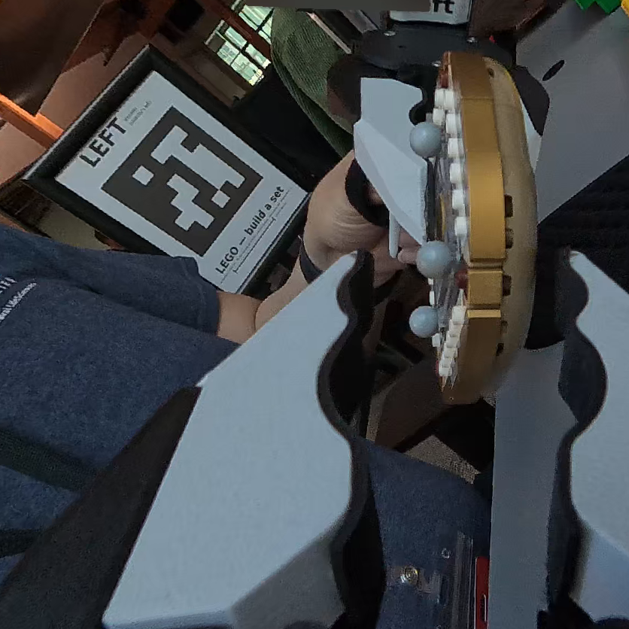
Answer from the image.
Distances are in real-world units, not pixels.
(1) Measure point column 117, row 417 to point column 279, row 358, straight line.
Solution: 28.3cm
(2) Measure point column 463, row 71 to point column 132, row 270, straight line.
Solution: 40.2cm
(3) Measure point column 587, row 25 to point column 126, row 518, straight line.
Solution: 83.6cm
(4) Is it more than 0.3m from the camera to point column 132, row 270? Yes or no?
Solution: Yes
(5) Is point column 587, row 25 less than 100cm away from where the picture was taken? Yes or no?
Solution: Yes
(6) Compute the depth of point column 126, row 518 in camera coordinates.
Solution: 8.1cm
